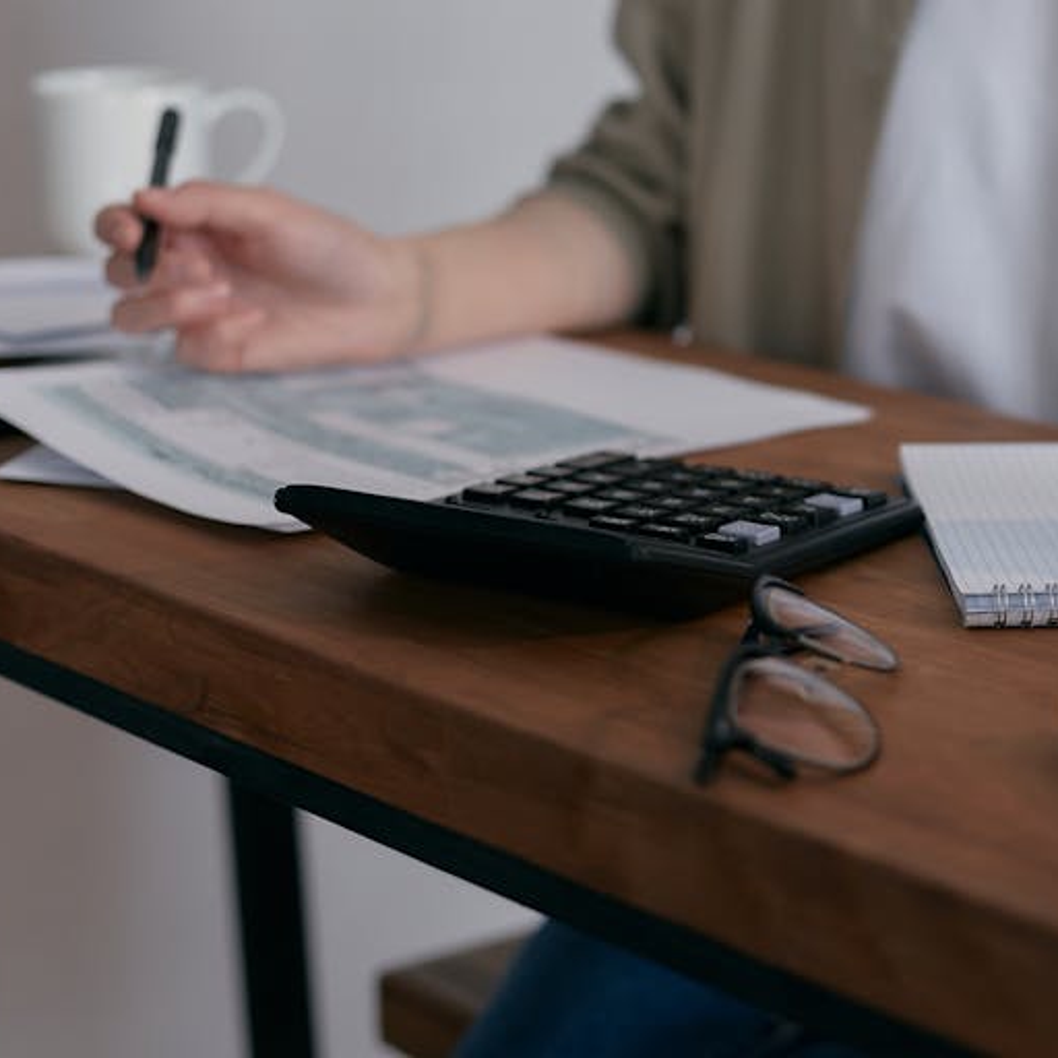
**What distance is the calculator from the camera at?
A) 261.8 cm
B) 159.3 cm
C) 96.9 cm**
C

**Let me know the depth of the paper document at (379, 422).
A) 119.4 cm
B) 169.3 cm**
A

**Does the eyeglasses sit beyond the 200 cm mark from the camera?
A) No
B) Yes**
A

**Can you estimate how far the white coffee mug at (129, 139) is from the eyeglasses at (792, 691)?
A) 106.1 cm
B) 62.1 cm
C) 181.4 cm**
B

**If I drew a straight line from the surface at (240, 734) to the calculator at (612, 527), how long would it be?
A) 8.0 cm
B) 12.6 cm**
B

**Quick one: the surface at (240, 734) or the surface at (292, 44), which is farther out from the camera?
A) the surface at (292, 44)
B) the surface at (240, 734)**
A

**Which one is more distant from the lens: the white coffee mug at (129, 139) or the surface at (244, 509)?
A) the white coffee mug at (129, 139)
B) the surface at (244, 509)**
A

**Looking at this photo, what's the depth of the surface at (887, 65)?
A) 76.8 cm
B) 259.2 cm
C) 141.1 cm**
C

